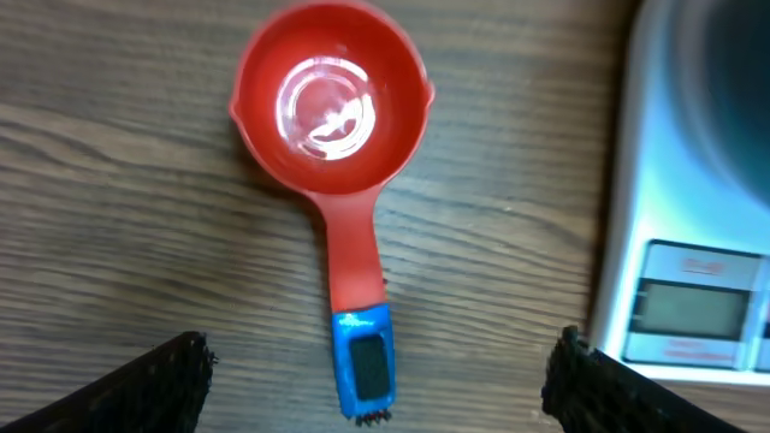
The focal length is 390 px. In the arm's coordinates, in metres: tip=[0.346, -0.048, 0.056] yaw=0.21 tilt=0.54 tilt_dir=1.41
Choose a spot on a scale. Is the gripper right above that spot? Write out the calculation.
Scale: at (682, 301)
Going straight down, the gripper lands at: (356, 315)
Gap right in the image ≈ 0.146 m
Gap up in the image ≈ 0.002 m
Image right, in the arm's axes = (cos(yaw), sin(yaw)) = (cos(0.21), sin(0.21)) = (0.978, 0.208)
Image up, in the arm's axes = (-sin(yaw), cos(yaw)) = (-0.208, 0.978)
Move = gap right * image right + gap up * image up = 0.146 * (0.978, 0.208) + 0.002 * (-0.208, 0.978) = (0.142, 0.032) m
Goal = tip + move = (0.346, -0.048) + (0.142, 0.032) = (0.488, -0.016) m
Distance to move = sqrt(0.142^2 + 0.032^2) = 0.146 m
Lined up (within 0.02 m)? 0.146 >= 0.02, so no
